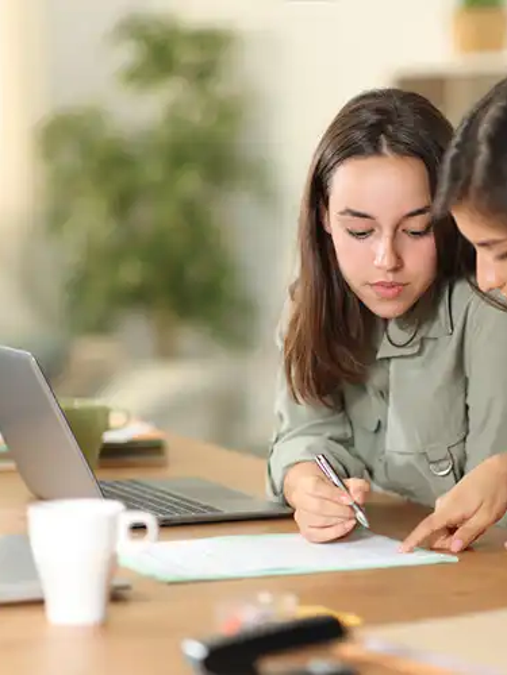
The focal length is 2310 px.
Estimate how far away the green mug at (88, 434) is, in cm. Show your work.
Opposite edges: (60, 399), (95, 470)
Actual size ≈ 10.2 cm
Size in the image = √((95 - 60)² + (470 - 399)²) = 79 px
Depth = focal length × actual size / size in the image = 2310 × 10.2 / 79 = 298.3 cm
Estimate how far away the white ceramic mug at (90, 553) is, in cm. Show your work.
Opposite edges: (28, 536), (158, 536)
Actual size ≈ 11.2 cm
Size in the image = 158 - 28 = 130 px
Depth = focal length × actual size / size in the image = 2310 × 11.2 / 130 = 199.0 cm
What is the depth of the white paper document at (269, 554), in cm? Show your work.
Opposite edges: (143, 575), (450, 554)
Actual size ≈ 30.3 cm
Size in the image = √((450 - 143)² + (575 - 554)²) = 308 px
Depth = focal length × actual size / size in the image = 2310 × 30.3 / 308 = 227.2 cm
